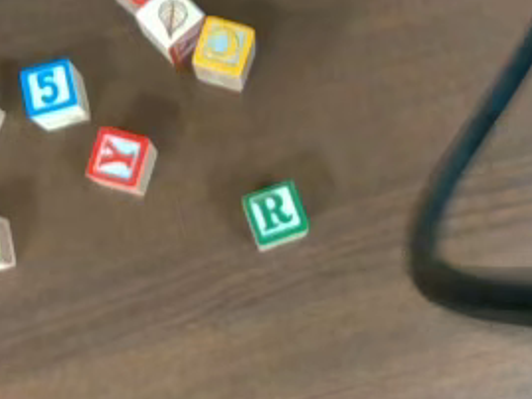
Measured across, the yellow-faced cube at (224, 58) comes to 3 centimetres.
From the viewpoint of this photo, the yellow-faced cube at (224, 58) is 37 centimetres away.
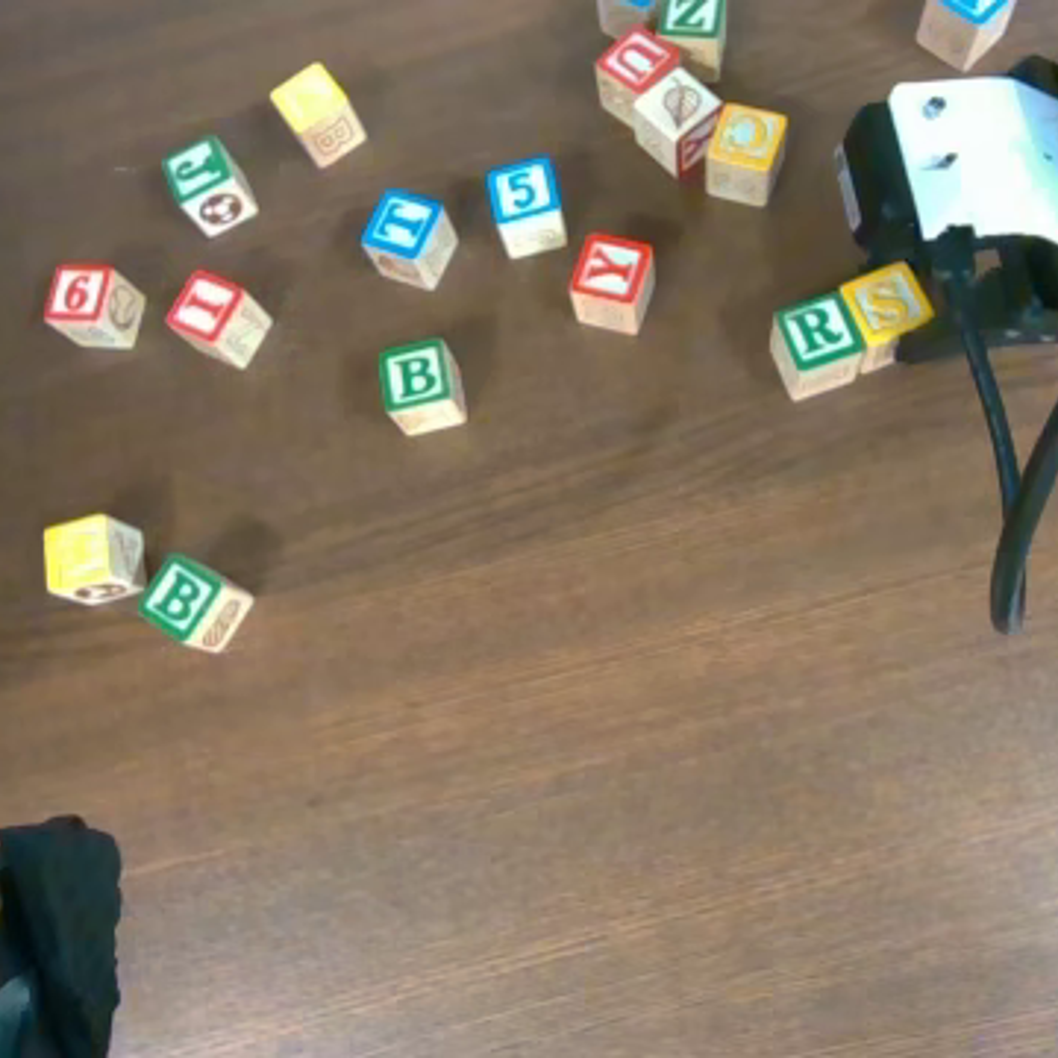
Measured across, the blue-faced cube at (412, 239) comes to 4 centimetres.
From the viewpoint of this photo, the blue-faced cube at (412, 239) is 44 centimetres away.
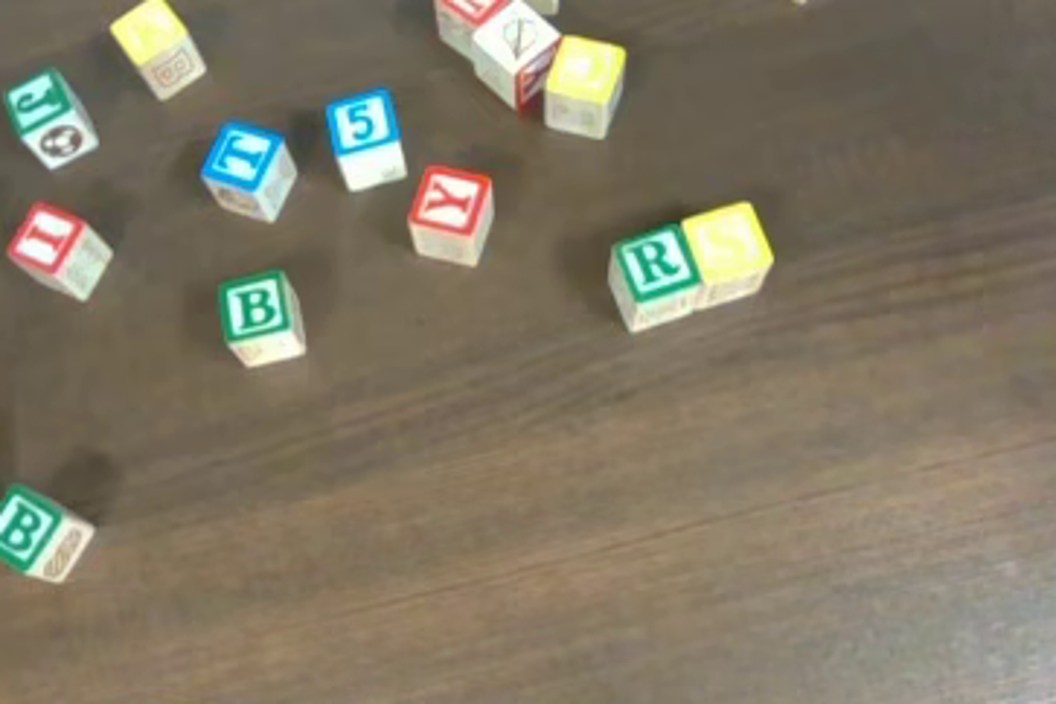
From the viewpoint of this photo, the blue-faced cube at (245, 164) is 44 centimetres away.
